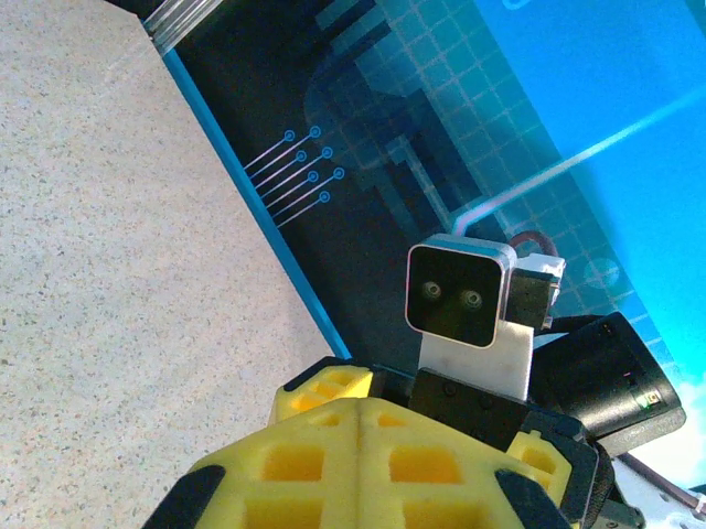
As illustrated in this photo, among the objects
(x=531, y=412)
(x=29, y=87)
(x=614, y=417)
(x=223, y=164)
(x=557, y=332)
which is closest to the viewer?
(x=531, y=412)

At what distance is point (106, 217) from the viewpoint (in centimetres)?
40.1

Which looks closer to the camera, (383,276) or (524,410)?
(524,410)

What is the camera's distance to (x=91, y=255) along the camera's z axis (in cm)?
36.7

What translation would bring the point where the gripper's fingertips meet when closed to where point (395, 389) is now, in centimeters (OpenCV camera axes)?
(1.9, 2.5, 11.0)

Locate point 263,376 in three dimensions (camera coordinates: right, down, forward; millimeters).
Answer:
(-102, 127, 486)

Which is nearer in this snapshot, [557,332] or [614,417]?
[614,417]

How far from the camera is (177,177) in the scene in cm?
52.6

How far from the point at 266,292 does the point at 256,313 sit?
0.047m

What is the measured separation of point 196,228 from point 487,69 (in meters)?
0.432

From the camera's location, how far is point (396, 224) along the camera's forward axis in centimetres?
64.9

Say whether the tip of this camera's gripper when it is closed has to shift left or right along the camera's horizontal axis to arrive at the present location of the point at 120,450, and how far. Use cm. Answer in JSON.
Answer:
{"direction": "left", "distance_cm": 17.1}

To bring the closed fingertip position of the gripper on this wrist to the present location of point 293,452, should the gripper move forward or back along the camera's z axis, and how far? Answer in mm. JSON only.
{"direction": "back", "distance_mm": 23}

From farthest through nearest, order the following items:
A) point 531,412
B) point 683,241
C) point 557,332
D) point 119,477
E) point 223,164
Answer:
point 223,164, point 683,241, point 119,477, point 557,332, point 531,412

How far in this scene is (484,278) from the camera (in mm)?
169

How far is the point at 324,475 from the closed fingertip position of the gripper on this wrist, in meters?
0.031

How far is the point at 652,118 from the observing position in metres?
0.531

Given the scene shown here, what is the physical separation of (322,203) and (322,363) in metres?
0.503

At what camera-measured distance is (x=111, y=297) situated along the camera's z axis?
366mm

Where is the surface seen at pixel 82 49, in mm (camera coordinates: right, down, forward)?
(-311, -247, 487)

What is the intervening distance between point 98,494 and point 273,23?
25.11 inches

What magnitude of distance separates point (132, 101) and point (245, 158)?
0.206m

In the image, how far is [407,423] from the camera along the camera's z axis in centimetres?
7.8

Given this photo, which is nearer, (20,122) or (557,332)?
(557,332)

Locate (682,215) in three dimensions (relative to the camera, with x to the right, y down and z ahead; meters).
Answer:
(0.419, -0.062, 0.540)

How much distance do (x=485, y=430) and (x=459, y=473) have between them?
0.120 m

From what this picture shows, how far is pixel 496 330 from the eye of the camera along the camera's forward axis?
6.79 inches
